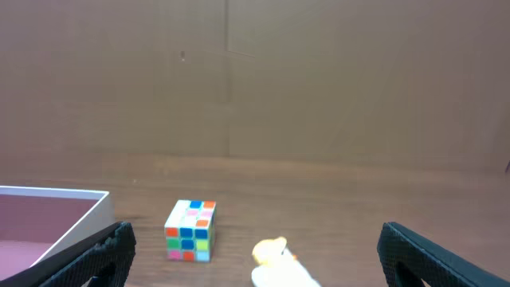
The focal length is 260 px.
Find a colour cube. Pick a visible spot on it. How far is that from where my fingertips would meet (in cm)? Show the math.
Where the fingertips would meet: pixel (252, 237), depth ≈ 9.5 cm
Colour cube: pixel (190, 222), depth ≈ 33.9 cm
Ahead = object depth − fingertip depth = 33.9 − 9.5 = 24.4 cm
Right of the fingertips ≈ -8.2 cm
Down from the fingertips ≈ 7.0 cm
Straight-line distance = √(ahead² + right² + down²) = √(24.4² + (-8.2)² + 7.0²) = 26.7 cm
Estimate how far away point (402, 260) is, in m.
0.081
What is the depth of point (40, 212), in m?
0.350
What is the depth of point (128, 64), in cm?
58.9
